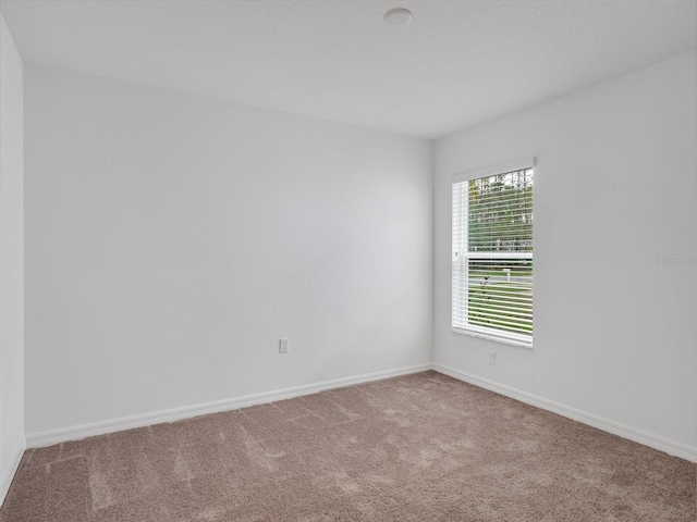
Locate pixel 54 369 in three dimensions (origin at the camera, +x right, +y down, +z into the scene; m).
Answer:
(-1.88, 0.70, 2.78)

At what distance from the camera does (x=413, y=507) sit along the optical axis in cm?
207

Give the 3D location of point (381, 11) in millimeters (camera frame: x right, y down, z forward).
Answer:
(164, -1238, 2143)

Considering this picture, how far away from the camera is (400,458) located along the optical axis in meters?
2.56

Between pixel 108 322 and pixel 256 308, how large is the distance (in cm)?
105

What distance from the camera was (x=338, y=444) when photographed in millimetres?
2756

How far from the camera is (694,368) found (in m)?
2.54

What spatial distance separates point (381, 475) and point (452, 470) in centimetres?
40

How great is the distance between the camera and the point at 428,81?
2.97m

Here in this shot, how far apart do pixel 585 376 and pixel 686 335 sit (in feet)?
2.39

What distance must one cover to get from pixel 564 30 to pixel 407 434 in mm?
2585

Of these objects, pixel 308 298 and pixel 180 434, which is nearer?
pixel 180 434

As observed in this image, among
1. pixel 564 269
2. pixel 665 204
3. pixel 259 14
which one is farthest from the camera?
pixel 564 269

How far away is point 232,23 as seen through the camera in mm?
2254

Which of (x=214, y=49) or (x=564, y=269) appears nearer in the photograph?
(x=214, y=49)

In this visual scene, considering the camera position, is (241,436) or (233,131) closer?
(241,436)

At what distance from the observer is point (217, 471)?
2406 mm

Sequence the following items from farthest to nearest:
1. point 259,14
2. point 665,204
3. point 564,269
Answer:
1. point 564,269
2. point 665,204
3. point 259,14

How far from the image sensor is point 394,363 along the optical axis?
4.28m

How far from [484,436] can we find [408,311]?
5.45ft

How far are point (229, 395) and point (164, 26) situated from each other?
2537 mm

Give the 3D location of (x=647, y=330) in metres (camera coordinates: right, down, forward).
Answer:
(1.90, 0.44, 2.75)

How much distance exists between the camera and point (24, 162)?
2.68 m
